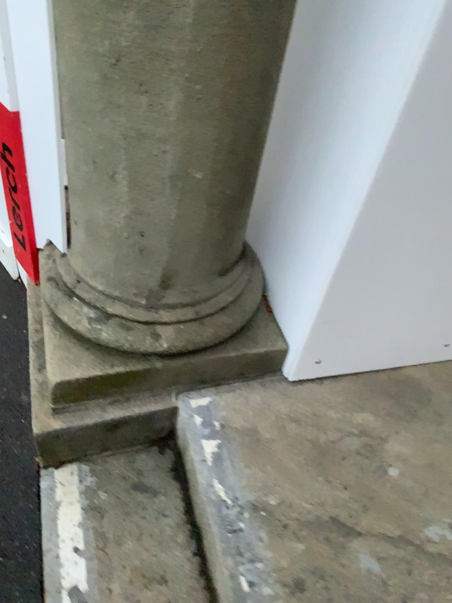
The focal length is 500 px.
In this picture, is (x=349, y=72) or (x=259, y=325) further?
(x=259, y=325)

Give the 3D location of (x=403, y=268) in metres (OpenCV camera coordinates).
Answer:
(0.38, -0.07, 1.07)

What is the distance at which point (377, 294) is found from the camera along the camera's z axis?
110cm

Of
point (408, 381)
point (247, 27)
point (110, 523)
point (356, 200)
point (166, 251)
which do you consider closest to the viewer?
point (247, 27)

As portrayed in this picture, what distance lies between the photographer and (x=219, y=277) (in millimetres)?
1147

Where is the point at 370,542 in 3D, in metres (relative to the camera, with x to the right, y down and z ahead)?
(0.30, 0.50, 1.03)

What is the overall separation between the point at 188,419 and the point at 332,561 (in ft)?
1.39

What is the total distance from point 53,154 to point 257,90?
1.48 ft

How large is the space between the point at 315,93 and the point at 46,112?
1.78 feet

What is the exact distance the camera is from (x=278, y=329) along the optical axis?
1272 mm

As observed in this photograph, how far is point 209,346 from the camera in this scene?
3.94 ft

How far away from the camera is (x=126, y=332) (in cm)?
110

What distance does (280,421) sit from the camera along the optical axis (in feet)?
3.96

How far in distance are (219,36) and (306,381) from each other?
33.1 inches

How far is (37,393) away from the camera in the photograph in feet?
3.74

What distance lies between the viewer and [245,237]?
4.62 feet

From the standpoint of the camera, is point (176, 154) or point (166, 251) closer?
point (176, 154)

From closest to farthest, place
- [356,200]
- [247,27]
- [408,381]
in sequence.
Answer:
[247,27], [356,200], [408,381]

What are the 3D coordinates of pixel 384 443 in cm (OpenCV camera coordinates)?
(38, 34, 120)

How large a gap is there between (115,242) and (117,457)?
56 cm

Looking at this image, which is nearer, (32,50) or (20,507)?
(32,50)

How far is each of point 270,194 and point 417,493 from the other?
2.56ft

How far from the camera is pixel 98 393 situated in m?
1.18
